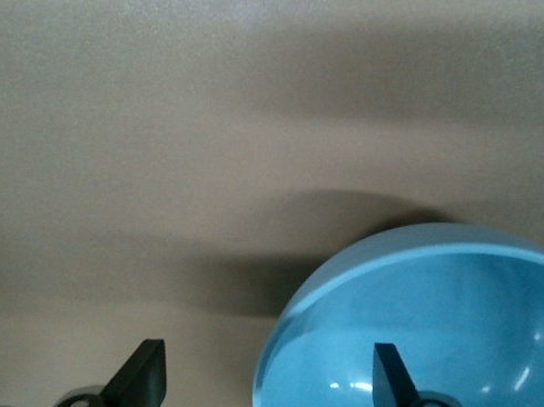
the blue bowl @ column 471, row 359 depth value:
19 cm
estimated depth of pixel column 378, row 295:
19 cm
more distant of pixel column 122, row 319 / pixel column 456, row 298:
pixel column 122, row 319
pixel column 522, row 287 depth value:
17 cm
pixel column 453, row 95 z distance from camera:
16 cm
